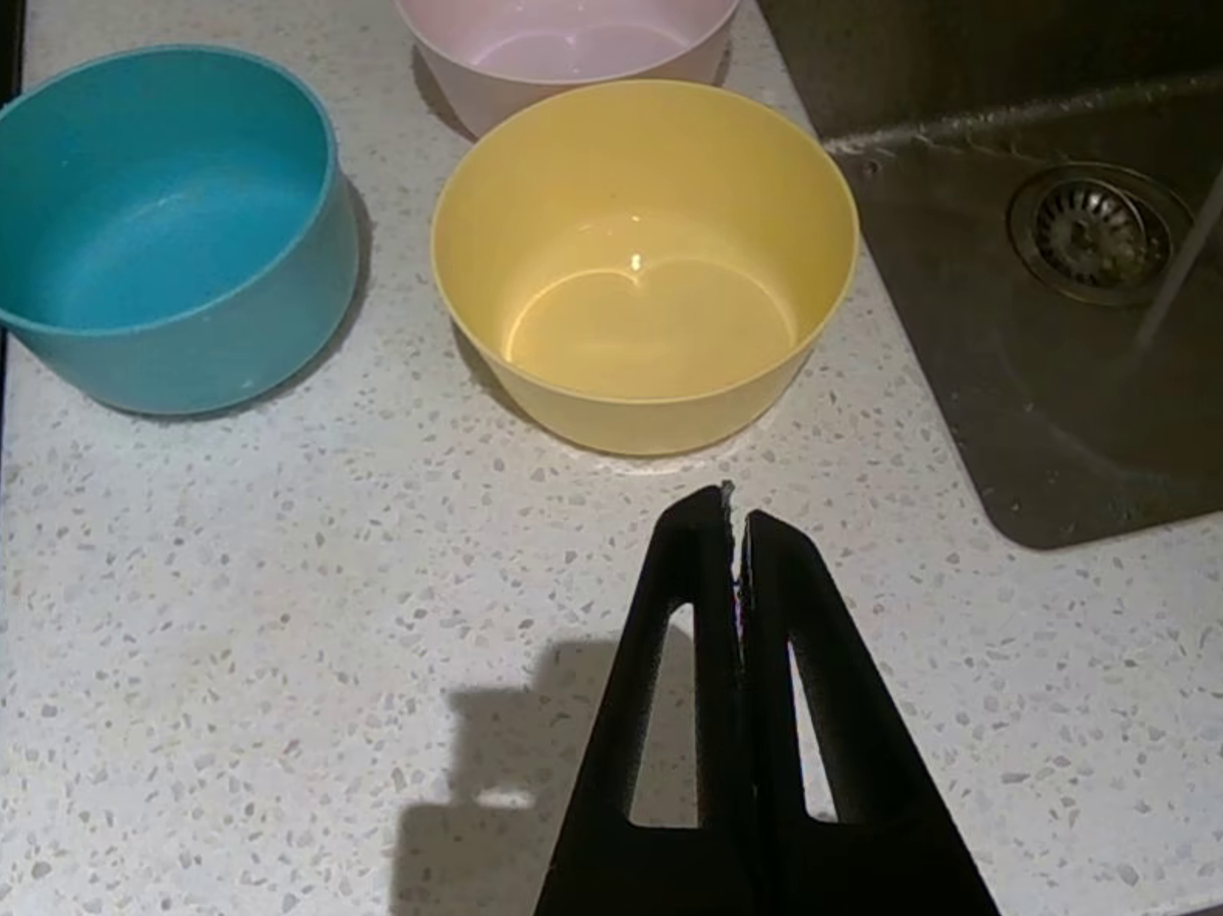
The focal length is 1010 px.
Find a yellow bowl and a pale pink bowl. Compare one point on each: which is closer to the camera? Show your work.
Yellow bowl: at (643, 218), depth ≈ 32.1 cm
Pale pink bowl: at (511, 51), depth ≈ 38.0 cm
Compare the depths: 32.1 < 38.0
Closer to the camera: yellow bowl
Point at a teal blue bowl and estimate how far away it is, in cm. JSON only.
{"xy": [147, 222], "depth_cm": 32.7}
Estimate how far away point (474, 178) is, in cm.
29.3
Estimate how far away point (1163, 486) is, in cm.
53.6
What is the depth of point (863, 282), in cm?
31.8
